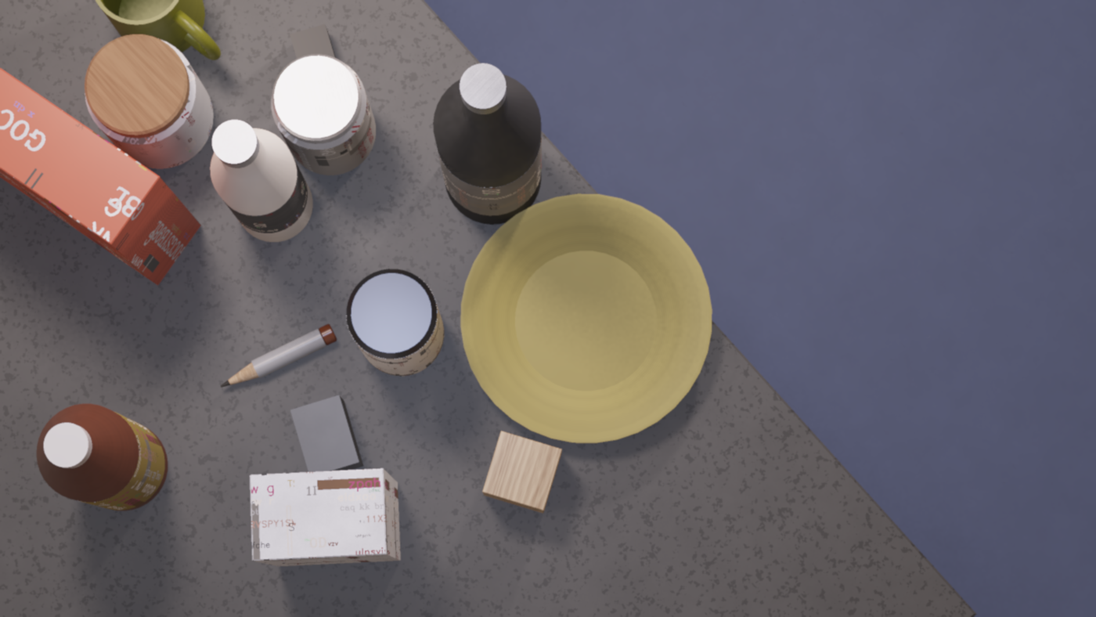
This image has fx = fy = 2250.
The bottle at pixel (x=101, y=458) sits 1.55 m from the camera.
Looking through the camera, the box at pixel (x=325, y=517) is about 1.56 m away.
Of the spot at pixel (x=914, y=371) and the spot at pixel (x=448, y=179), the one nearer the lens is the spot at pixel (x=448, y=179).
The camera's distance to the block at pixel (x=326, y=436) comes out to 1.69 m.
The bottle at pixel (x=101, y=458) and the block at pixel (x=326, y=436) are 0.20 m apart.
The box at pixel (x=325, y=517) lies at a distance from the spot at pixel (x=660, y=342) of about 0.32 m.
